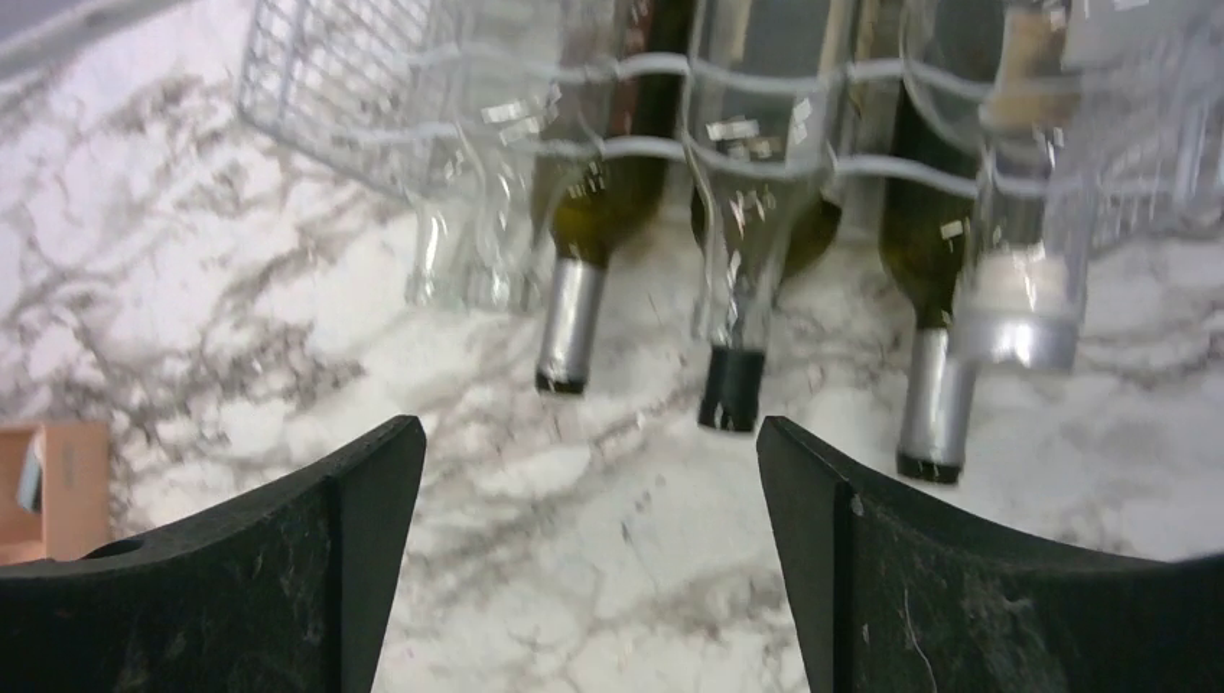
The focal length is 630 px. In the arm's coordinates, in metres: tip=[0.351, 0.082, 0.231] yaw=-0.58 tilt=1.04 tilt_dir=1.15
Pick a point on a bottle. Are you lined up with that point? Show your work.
Bottle: at (605, 208)
Spot straight below the gripper: (709, 435)
Error right in the image ~ -0.039 m
Error up in the image ~ 0.112 m
Image right, in the arm's axes = (cos(yaw), sin(yaw)) = (cos(-0.58), sin(-0.58)) = (0.836, -0.548)
Image up, in the arm's axes = (-sin(yaw), cos(yaw)) = (0.548, 0.836)
Move = error right * image right + error up * image up = -0.039 * (0.836, -0.548) + 0.112 * (0.548, 0.836) = (0.029, 0.115) m
Goal = tip + move = (0.351, 0.082) + (0.029, 0.115) = (0.380, 0.197) m
Length of the move = sqrt(0.029**2 + 0.115**2) = 0.119 m
Lined up (within 0.02 m)? 0.119 >= 0.02, so no
